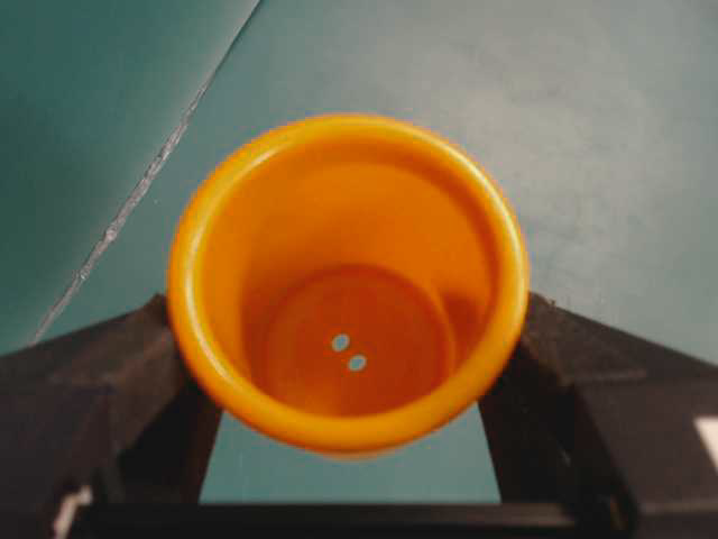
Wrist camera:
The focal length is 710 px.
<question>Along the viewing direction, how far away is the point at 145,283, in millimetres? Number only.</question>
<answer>371</answer>
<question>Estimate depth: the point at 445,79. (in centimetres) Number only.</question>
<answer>42.7</answer>
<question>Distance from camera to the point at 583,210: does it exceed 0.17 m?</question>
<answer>yes</answer>
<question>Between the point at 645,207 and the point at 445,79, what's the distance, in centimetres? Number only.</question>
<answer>13.7</answer>
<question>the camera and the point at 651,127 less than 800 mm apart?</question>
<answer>yes</answer>
